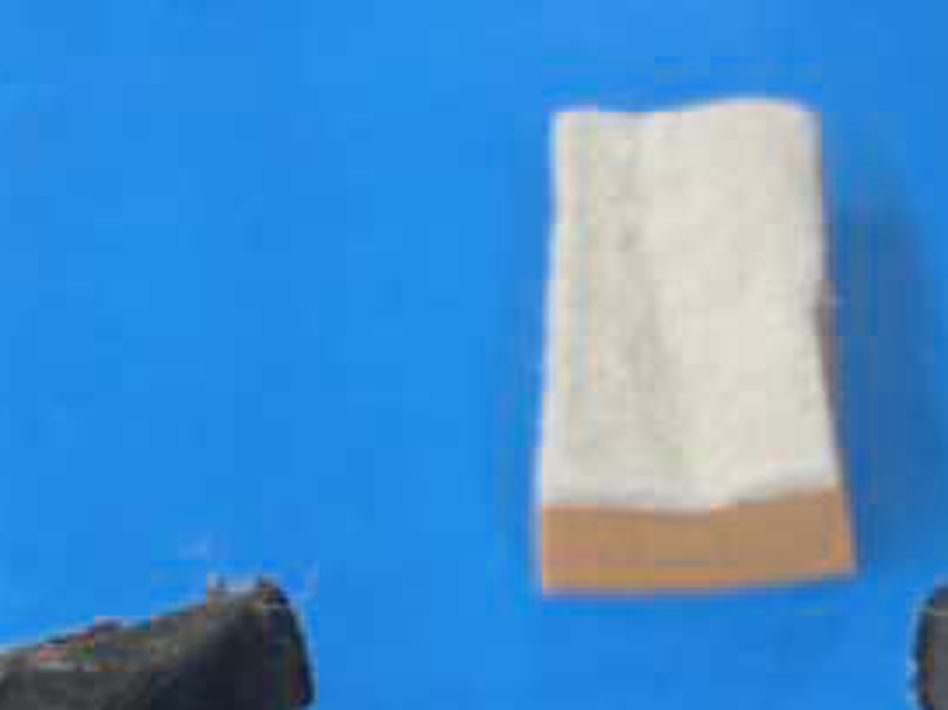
Q1. What would you say the width of the sponge at column 690, row 449 is? Measure in metres. A rough figure will do.
A1. Approximately 0.05 m.

